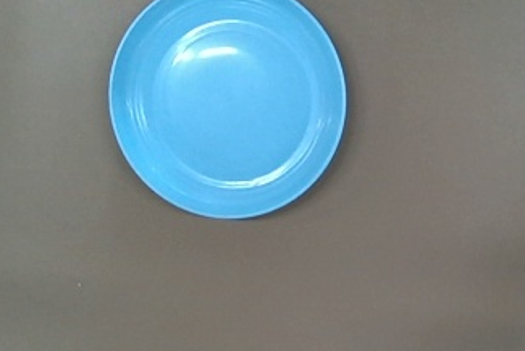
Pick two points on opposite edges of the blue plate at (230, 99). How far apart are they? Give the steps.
True size ~ 20.1 cm
Edges: (109, 98), (346, 98)
Size in the image = 346 - 109 = 237 px
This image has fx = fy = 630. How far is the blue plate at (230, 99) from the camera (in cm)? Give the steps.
Distance from the camera = focal length * true size / size in the image = 630 * 20.1 / 237 = 53.4 cm
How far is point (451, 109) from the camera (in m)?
0.543
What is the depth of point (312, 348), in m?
0.583
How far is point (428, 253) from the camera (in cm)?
56.5
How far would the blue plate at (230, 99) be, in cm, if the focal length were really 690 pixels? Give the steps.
Distance from the camera = focal length * true size / size in the image = 690 * 20.1 / 237 = 58.5 cm
